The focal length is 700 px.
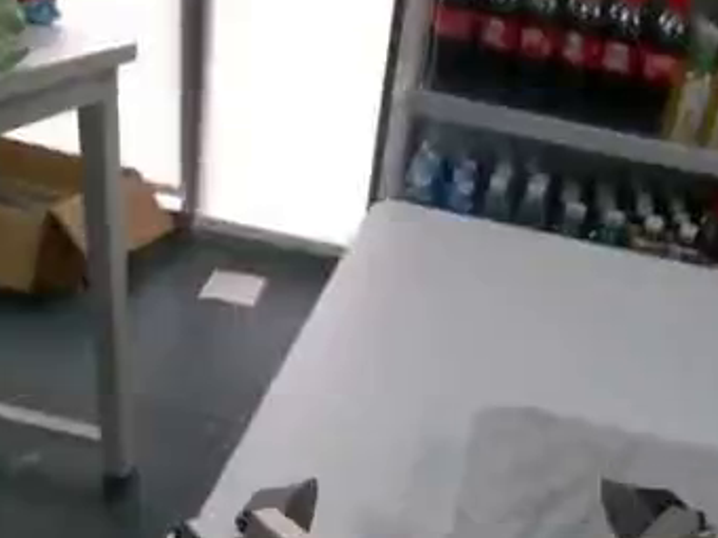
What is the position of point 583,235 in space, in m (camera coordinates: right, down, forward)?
(0.437, -0.065, 1.325)

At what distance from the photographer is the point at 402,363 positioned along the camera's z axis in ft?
1.119

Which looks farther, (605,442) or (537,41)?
(537,41)

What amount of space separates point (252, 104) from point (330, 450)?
73.64 inches

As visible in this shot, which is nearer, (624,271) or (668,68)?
(624,271)

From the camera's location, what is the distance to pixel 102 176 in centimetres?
101.6

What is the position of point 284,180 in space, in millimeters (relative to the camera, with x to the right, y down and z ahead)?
(-216, -258, 2121)

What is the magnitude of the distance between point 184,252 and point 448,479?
1955 millimetres

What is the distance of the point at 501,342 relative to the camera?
0.371 meters

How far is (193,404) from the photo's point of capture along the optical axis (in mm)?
1536

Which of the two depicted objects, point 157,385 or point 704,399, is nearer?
point 704,399

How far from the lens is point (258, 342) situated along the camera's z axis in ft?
5.816

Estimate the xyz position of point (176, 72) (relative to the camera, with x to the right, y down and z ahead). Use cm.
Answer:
(-50.5, -54.5, 205.0)

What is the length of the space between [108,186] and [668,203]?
103.0 cm

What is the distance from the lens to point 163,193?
7.236 feet

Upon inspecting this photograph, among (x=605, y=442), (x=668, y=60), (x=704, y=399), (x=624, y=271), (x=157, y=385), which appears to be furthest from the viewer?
(x=157, y=385)

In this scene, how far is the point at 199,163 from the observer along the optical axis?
212.9 cm

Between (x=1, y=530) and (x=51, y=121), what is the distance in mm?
1407

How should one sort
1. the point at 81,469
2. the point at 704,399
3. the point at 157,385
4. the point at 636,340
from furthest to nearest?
the point at 157,385
the point at 81,469
the point at 636,340
the point at 704,399

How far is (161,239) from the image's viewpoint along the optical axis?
2.189 meters

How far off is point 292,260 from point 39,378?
2.726 feet

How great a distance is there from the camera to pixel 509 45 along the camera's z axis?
3.927ft

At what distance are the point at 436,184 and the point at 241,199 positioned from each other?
96.1cm
